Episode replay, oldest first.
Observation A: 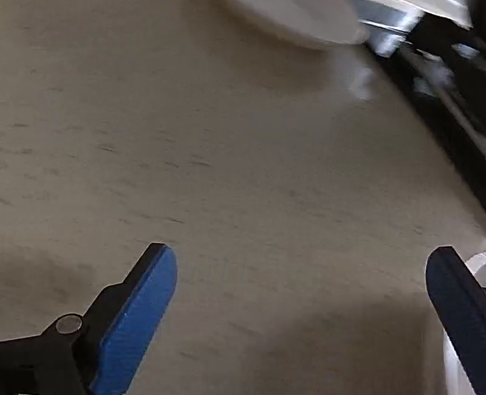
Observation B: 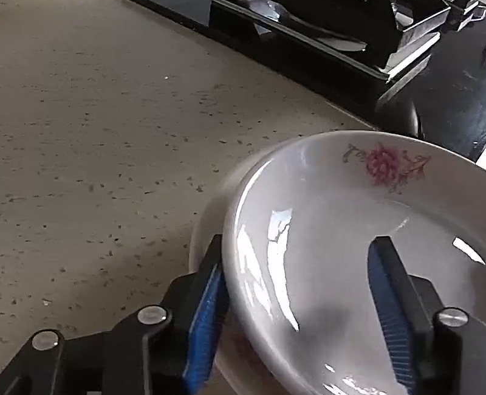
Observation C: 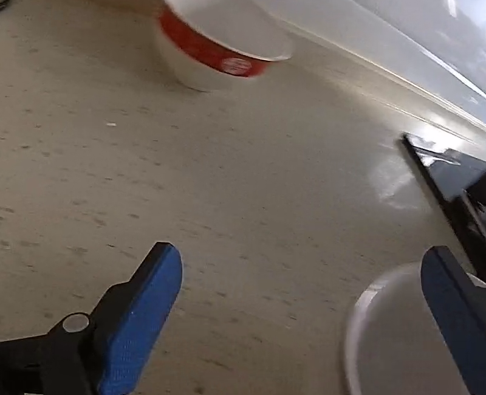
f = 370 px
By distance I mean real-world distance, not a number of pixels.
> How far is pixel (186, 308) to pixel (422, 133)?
42.3 cm
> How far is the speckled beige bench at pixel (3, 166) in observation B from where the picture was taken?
18.4 cm
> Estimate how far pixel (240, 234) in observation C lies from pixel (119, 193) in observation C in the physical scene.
7.1 cm
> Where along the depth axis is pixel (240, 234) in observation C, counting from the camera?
21.3 cm
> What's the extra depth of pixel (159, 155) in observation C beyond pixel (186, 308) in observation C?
4.5 cm
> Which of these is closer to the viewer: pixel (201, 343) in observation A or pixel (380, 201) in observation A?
pixel (201, 343) in observation A
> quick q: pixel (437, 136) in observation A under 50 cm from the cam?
yes
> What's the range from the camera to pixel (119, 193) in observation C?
18.6 cm
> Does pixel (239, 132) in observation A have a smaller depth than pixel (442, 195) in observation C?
yes
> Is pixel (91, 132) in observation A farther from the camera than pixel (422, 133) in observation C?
no
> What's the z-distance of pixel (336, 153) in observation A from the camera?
21.9 cm
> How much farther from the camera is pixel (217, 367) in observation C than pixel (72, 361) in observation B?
8.5 cm
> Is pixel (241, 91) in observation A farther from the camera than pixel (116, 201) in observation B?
yes
